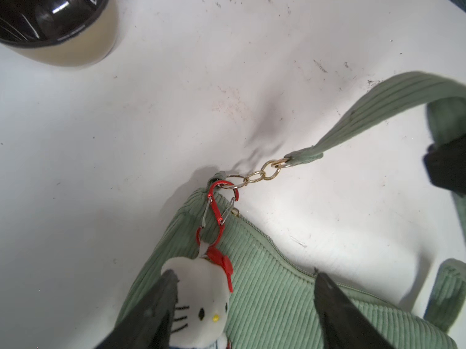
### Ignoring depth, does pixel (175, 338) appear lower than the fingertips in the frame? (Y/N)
Y

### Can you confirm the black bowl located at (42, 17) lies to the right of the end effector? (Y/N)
N

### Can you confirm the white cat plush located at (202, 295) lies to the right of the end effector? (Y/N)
N

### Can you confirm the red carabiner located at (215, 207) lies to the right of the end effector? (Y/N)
N

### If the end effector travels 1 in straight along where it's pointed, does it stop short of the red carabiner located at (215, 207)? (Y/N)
Y

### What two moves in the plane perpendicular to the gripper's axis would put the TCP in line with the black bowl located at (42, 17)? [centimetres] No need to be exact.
20 cm to the left and 12 cm up

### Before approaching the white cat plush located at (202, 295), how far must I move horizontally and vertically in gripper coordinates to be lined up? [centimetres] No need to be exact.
3 cm to the left and 4 cm down

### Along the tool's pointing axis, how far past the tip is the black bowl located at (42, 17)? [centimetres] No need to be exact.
18 cm

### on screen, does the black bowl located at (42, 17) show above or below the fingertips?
above

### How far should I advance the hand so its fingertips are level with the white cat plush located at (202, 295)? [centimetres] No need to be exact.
2 cm

